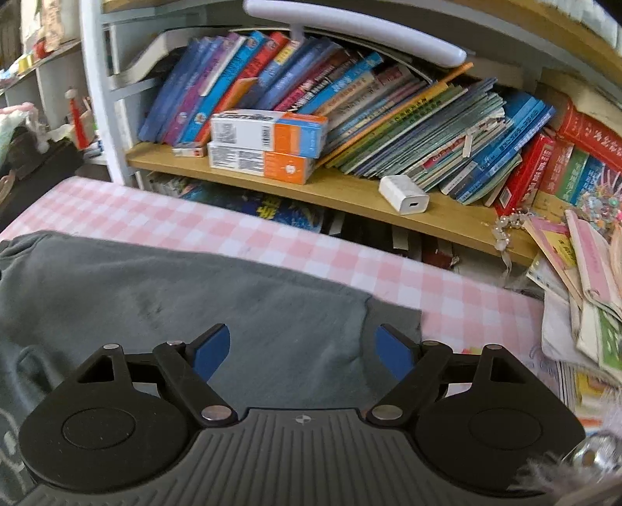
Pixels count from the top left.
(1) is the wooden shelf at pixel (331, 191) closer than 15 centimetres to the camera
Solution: no
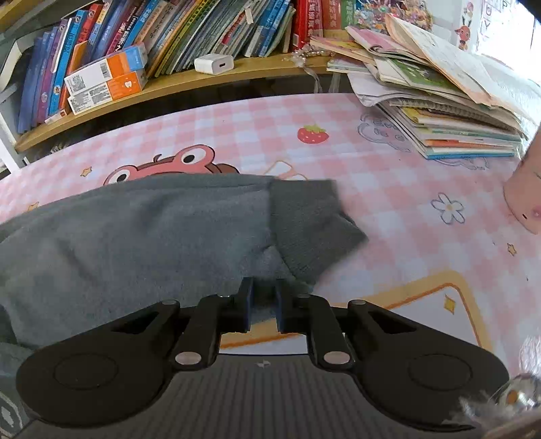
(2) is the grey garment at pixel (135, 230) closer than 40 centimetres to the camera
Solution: yes
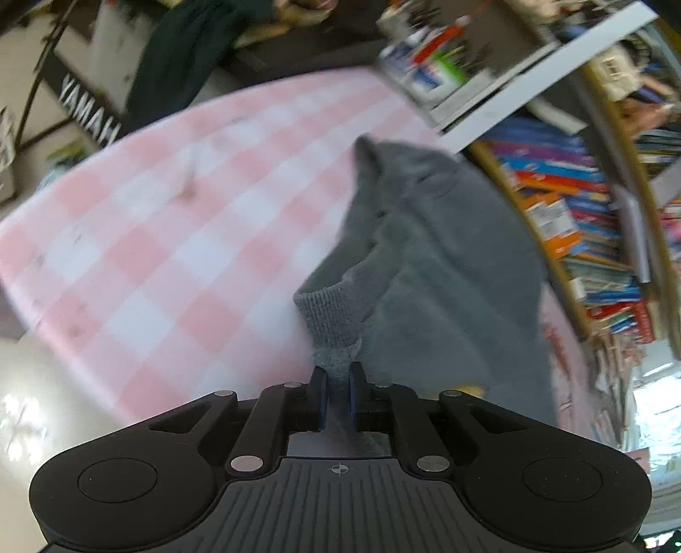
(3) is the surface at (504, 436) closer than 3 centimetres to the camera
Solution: no
